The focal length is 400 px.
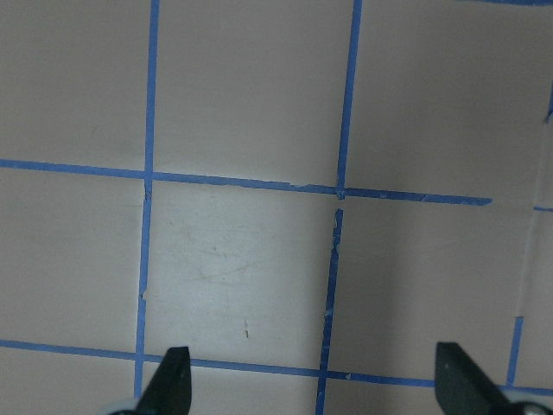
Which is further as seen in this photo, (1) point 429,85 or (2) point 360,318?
(2) point 360,318

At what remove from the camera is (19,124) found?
0.499 metres

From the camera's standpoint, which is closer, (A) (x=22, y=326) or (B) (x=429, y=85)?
(B) (x=429, y=85)

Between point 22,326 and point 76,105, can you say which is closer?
point 76,105

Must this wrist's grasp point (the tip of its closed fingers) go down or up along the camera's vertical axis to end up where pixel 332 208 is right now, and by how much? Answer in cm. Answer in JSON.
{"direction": "up", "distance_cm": 5.8}

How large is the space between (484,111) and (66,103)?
0.511 metres

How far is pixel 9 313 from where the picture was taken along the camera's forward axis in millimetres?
526

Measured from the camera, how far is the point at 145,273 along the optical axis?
515 millimetres

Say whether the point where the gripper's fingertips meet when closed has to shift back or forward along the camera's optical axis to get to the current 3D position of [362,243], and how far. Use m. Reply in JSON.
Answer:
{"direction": "forward", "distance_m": 0.343}

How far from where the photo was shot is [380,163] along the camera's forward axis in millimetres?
493

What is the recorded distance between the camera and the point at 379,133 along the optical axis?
48.9 cm

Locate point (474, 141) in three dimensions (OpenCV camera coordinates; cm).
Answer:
(23.8, -8.2, 48.7)

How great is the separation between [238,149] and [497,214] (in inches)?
13.02

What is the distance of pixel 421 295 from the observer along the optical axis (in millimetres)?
509

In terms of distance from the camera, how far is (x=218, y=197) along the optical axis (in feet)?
1.648

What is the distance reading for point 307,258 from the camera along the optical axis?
508mm

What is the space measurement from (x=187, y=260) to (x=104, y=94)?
0.752 feet

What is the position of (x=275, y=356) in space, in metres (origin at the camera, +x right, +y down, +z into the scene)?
(-0.005, 0.192, 0.523)

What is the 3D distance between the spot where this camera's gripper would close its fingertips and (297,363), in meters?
0.390

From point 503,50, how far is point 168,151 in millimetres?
420

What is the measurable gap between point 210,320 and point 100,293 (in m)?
0.146

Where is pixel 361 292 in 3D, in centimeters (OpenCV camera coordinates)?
(10.5, 10.6, 51.0)

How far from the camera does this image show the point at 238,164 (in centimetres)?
49.7

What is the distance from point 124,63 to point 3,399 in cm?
47.7

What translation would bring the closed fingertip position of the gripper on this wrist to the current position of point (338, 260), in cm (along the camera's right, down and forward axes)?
(6.3, 0.8, 34.7)
